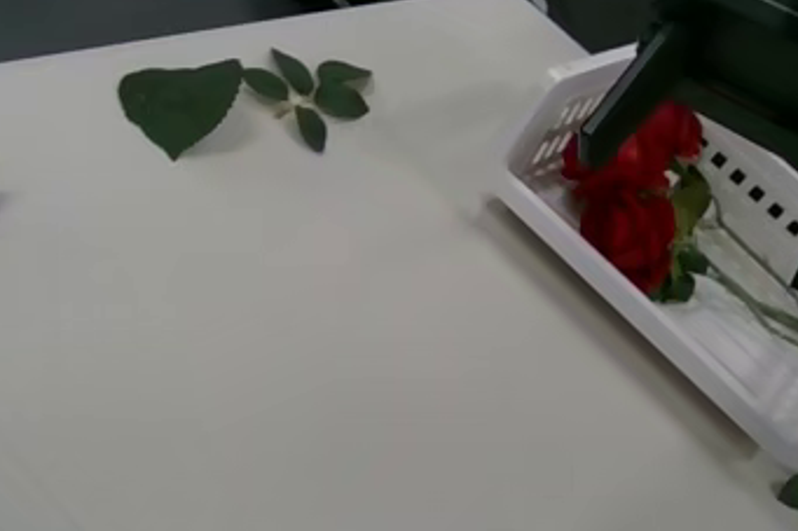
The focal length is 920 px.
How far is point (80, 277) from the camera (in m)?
0.522
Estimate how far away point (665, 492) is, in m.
0.653
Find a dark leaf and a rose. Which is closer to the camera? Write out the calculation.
Dark leaf: pixel (174, 111), depth ≈ 64.6 cm
Rose: pixel (642, 237), depth ≈ 75.7 cm
Depths: 64.6 < 75.7
Answer: dark leaf
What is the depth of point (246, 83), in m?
0.728
